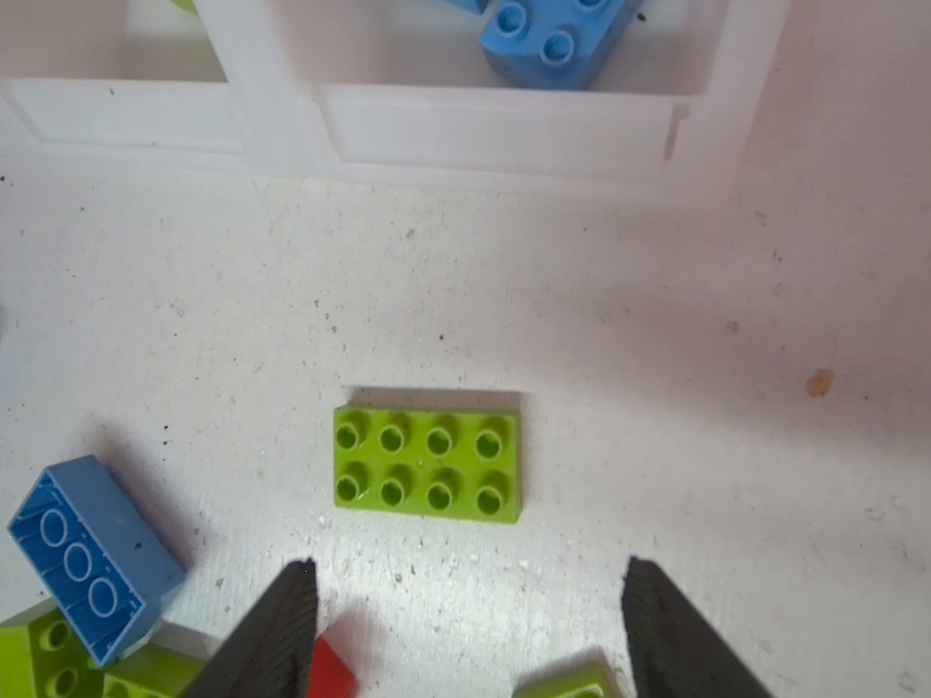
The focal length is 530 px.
If the picture were flipped upside down, would the lone green brick at <428, 464> be above the red brick at <330, 694>?
Answer: No.
With scissors working down from the picture's top, which of the red brick at <330, 694> or the lone green brick at <428, 464> do they reach first?
Answer: The lone green brick.
